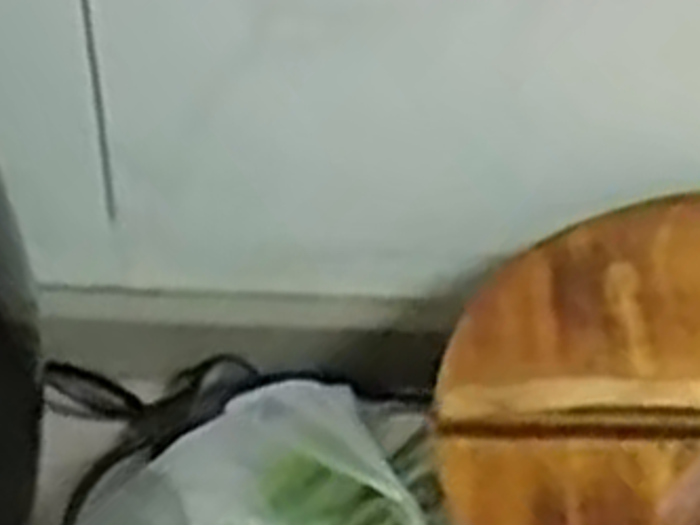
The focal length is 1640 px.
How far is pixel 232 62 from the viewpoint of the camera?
74.5 centimetres

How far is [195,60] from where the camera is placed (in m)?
0.74

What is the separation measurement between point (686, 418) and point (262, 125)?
0.851 ft

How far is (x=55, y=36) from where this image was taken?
2.448 ft

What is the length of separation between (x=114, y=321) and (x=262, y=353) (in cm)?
7.9

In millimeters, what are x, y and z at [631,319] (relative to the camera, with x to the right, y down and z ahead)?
(120, 24, 694)

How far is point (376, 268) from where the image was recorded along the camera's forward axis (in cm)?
83.7

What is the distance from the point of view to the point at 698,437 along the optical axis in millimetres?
624

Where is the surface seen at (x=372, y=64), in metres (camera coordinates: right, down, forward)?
(0.010, -0.090, 0.746)

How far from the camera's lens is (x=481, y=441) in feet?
2.08

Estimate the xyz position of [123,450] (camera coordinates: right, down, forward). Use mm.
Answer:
(-114, 95, 826)

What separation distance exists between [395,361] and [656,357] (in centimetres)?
22.2

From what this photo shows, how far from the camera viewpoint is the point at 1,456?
67.4 centimetres

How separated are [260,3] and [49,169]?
0.15m

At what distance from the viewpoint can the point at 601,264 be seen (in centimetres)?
71.1

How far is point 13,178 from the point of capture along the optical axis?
0.80m

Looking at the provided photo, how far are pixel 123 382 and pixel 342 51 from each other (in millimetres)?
223
